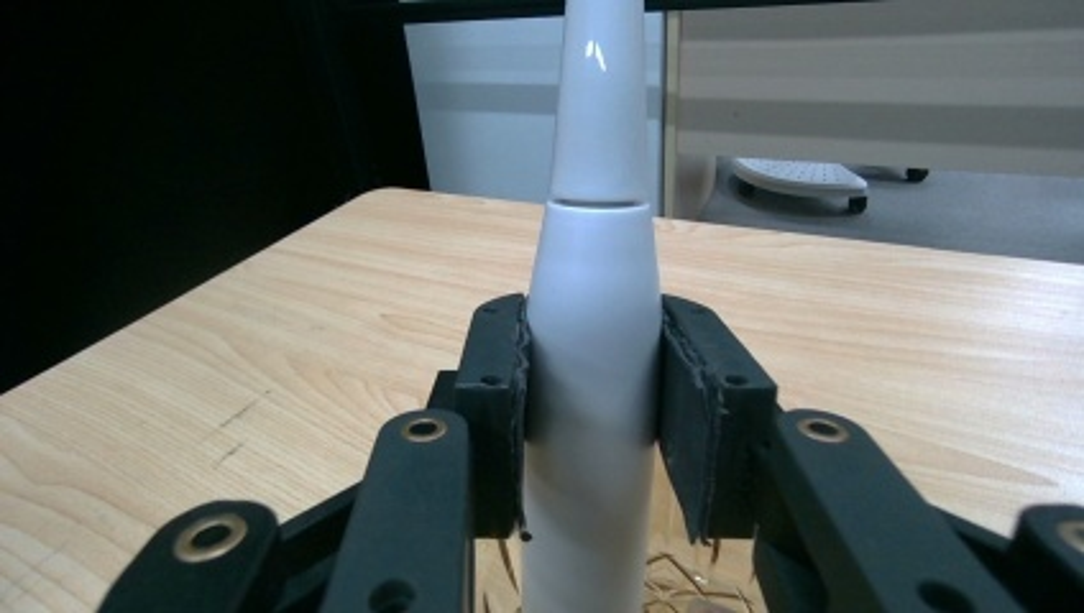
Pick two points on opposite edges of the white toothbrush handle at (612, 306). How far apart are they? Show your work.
True size ≈ 2.3 cm
Endpoints: (527, 304), (660, 308)
Size in the image = sqrt((660 - 527)^2 + (308 - 304)^2) = 133 px
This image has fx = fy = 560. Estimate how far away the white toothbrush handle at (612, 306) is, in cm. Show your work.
Depth = focal length * true size / size in the image = 560 * 2.3 / 133 = 9.7 cm
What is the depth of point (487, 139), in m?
1.476
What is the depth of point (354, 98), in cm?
128.6
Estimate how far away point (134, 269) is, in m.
1.106
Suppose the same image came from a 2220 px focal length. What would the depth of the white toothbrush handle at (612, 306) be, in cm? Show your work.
Depth = focal length * true size / size in the image = 2220 * 2.3 / 133 = 38.4 cm
